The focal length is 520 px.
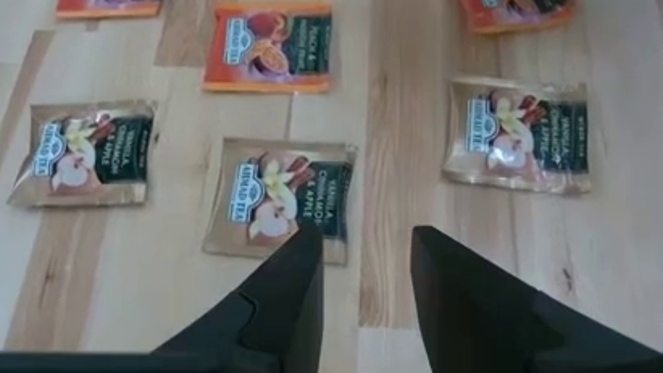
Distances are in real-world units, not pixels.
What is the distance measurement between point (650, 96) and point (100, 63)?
1.074 ft

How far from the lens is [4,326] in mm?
265

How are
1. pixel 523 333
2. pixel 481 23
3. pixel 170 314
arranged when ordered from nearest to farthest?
pixel 523 333 → pixel 170 314 → pixel 481 23

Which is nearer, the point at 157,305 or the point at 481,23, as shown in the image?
the point at 157,305

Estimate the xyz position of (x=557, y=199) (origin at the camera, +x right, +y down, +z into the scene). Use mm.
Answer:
(118, 6, 277)

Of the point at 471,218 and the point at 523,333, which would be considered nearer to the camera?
the point at 523,333

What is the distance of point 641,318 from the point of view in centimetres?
25.5

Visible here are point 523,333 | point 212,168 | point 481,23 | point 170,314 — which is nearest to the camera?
point 523,333

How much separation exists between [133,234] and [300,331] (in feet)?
0.768

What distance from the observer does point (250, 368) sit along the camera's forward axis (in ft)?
0.147

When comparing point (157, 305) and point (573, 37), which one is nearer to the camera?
point (157, 305)

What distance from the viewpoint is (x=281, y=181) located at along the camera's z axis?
28.1cm

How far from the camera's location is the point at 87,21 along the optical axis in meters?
0.333

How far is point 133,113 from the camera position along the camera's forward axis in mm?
304

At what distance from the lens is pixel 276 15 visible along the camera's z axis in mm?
323

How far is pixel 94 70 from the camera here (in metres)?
0.319

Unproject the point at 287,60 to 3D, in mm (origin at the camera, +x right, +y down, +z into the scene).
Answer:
(-26, -76, 311)

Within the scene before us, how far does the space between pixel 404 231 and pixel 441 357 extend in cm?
18.6

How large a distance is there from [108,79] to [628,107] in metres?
0.306

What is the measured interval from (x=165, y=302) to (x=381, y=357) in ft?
0.363

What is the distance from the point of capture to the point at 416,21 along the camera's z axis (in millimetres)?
321

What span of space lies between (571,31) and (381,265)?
18.5 cm

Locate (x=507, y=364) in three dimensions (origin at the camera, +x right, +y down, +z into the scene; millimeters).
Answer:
(21, 22, 66)
